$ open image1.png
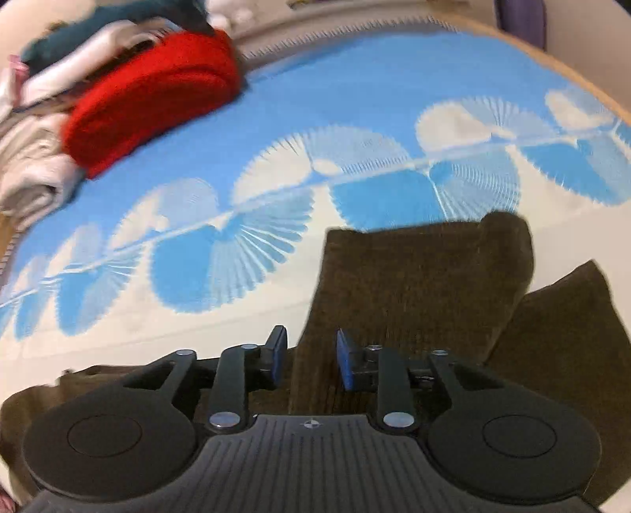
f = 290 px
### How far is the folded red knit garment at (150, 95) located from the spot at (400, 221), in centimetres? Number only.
69

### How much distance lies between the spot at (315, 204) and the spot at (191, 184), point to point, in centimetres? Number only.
27

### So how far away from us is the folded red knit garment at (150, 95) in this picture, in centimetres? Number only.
58

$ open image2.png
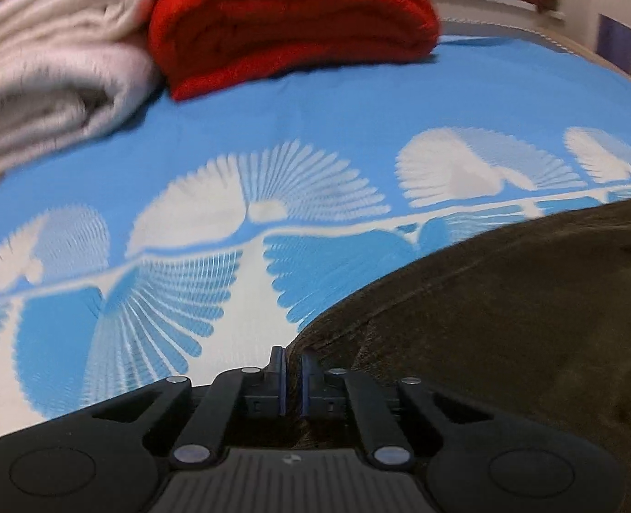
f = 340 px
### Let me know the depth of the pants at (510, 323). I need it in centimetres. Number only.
20

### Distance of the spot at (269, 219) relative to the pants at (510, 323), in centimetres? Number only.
23

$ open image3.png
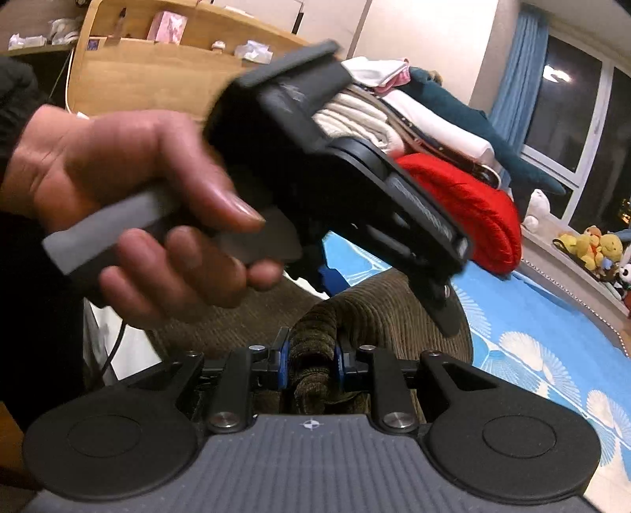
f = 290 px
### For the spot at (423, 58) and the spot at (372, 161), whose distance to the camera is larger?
spot at (423, 58)

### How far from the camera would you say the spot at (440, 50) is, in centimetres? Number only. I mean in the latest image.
117

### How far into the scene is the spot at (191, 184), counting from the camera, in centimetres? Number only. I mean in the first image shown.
51

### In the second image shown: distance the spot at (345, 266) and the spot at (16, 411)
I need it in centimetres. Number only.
33

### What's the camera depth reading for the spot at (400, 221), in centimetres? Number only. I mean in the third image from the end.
33

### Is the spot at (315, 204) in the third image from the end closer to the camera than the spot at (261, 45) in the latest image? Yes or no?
yes

